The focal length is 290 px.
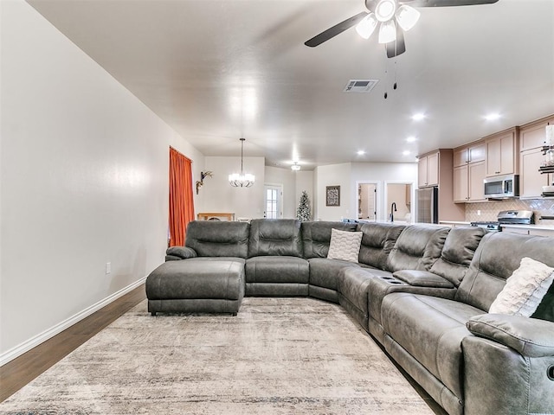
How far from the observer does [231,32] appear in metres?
2.56

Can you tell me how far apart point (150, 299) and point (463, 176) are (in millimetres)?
7055

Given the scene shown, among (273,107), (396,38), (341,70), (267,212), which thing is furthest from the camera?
(267,212)

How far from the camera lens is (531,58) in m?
2.98

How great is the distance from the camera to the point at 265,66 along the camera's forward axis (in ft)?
10.4

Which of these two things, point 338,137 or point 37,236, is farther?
point 338,137

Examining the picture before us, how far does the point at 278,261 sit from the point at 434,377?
2.37 metres

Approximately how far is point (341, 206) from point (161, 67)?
7557 mm

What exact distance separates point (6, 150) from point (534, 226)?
614cm

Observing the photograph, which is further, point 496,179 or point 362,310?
point 496,179

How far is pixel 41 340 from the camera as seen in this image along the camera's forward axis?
243 centimetres

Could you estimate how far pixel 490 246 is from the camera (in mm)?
2172

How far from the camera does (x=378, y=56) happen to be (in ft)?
9.74

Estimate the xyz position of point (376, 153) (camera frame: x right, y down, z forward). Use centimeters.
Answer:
(277, -150, 811)

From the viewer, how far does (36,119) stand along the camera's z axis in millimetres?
2389

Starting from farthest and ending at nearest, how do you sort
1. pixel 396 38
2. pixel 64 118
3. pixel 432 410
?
pixel 64 118 → pixel 396 38 → pixel 432 410

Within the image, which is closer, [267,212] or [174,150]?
[174,150]

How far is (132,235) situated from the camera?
4078mm

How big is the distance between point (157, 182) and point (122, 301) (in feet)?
7.13

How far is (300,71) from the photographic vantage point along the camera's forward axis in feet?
10.8

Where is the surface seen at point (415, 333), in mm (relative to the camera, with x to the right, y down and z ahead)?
(844, 765, 1780)

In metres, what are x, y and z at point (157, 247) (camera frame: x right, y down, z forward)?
(-2.07, 0.70, 5.09)

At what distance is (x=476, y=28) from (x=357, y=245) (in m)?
2.60
